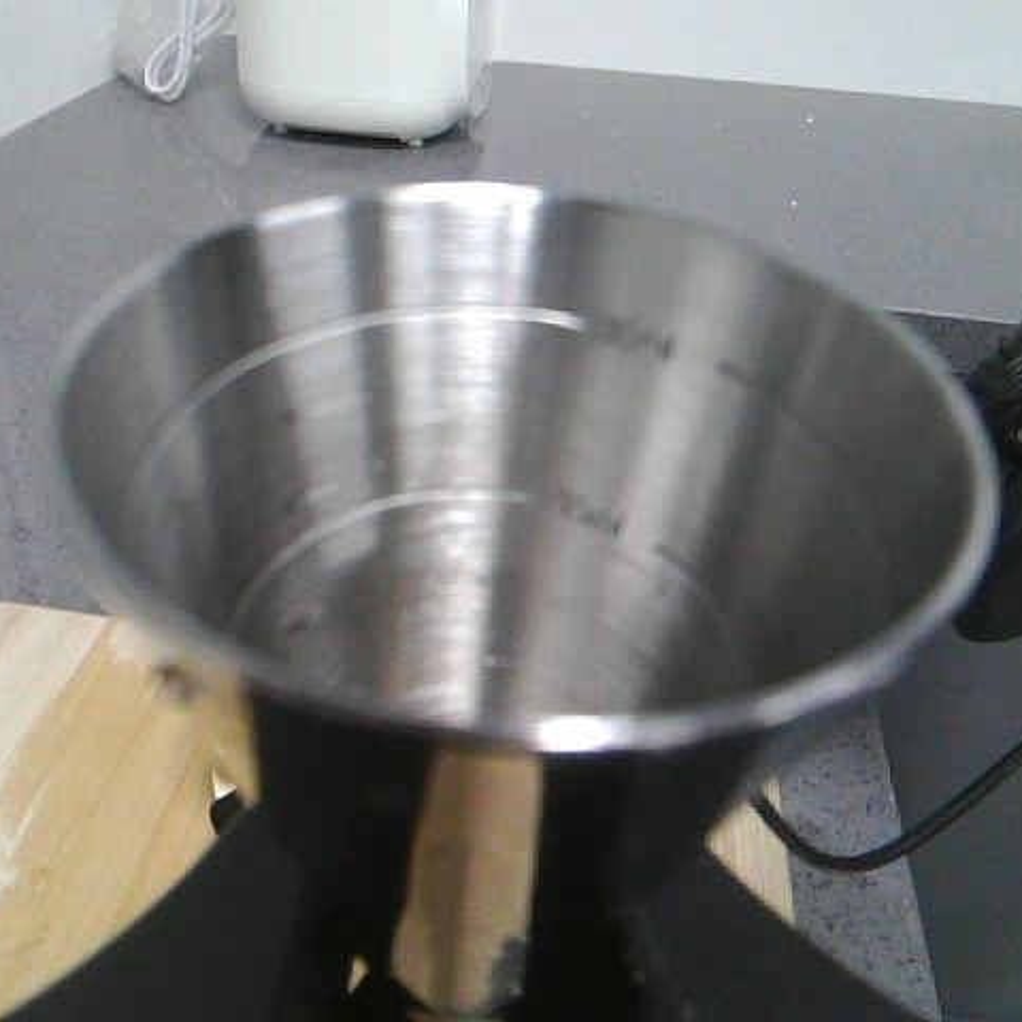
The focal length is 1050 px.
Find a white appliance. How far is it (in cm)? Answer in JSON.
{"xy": [363, 62], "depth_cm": 86.7}
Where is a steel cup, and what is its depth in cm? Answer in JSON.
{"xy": [522, 490], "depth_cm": 12.0}
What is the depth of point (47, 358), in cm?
57.0
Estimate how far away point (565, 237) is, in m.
0.11
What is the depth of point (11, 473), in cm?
47.8
